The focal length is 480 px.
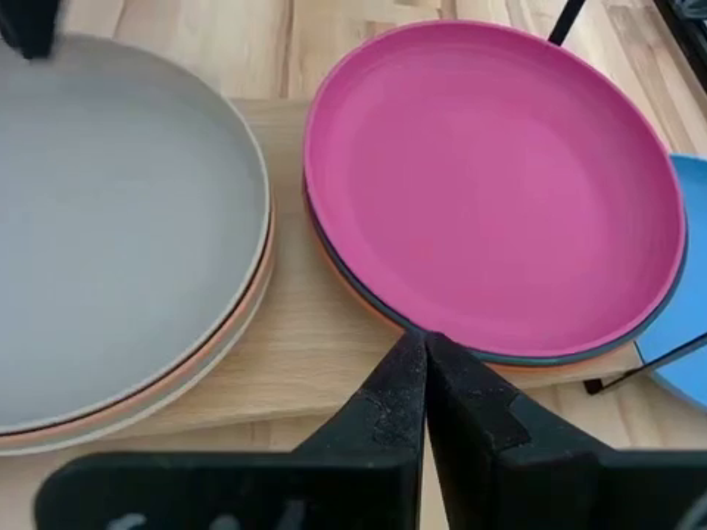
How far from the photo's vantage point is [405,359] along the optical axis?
0.285ft

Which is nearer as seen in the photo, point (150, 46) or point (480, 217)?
point (480, 217)

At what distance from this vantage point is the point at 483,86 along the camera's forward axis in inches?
10.69

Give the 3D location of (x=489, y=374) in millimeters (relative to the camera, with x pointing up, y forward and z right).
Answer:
(-19, 80, 23)

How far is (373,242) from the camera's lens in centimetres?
22.6

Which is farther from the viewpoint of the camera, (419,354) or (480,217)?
(480,217)

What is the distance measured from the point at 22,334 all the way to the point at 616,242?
0.28 metres

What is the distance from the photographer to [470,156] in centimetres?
25.8

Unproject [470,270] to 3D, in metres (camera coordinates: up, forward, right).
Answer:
(-0.002, 0.227, 0.057)

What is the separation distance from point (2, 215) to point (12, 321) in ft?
0.18

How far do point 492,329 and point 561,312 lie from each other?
3.8 cm

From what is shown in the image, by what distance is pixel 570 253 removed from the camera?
0.24 meters

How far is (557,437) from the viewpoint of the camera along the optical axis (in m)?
0.06

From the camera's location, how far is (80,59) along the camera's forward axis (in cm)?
24.6

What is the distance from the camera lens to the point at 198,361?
0.609 ft

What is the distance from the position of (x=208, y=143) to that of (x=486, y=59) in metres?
0.17

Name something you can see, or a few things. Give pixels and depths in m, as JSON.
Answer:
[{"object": "pink plate", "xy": [488, 175], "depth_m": 0.254}]

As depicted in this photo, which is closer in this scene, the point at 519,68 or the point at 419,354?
the point at 419,354
